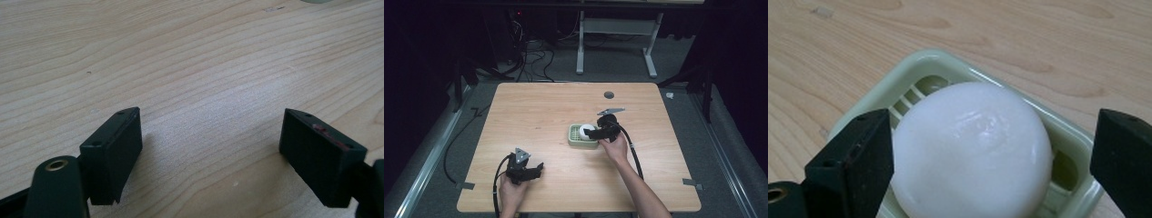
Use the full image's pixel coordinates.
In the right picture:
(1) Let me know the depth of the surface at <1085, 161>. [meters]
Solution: 0.126 m
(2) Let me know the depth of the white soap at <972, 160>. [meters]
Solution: 0.113 m
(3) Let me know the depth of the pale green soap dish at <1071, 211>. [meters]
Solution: 0.116 m
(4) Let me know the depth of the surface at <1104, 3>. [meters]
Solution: 0.211 m
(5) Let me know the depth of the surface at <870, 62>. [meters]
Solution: 0.224 m
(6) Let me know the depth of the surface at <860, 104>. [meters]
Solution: 0.165 m
